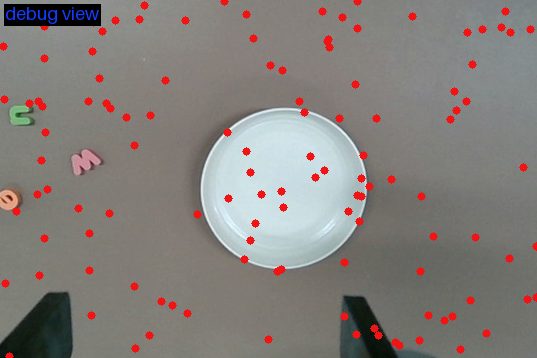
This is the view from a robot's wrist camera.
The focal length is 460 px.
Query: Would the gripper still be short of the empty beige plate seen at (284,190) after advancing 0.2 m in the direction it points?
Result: yes
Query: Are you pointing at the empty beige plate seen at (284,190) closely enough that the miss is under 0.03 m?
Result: no
